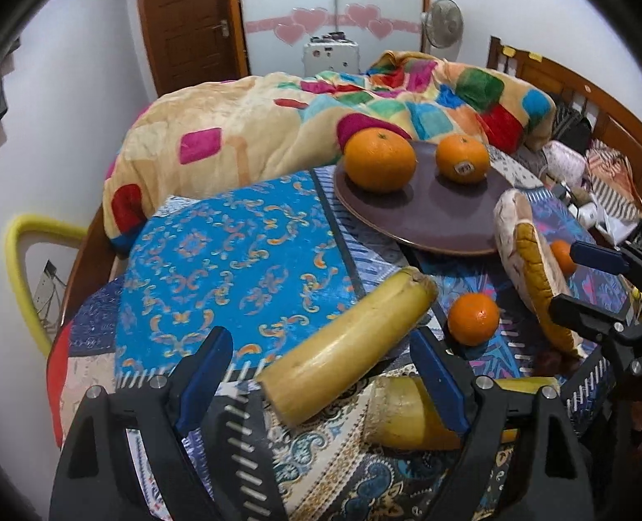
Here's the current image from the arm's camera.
Would the point at 293,164 be farther from the viewpoint than the point at 199,270?
=> yes
Range to the point at 517,328? I need it in mm. A rough figure will do. Tell me briefly.
=> I'd estimate 136 millimeters.
From where this photo was taken, how far away is the point at 284,356? I need it in mm. A rough figure will do. Tell me briefly.
=> 116 millimeters or so.
In three-dimensional space, how far apart are the point at 199,270 and the point at 371,270? I need it in mm. A rough figure will do. Tell me briefly.
=> Roughly 138 millimeters.
I'd like the distance from the camera to the point at 208,257. I need it in mm. A rough figure will do. Tell me briefly.
=> Its depth is about 203 millimeters.
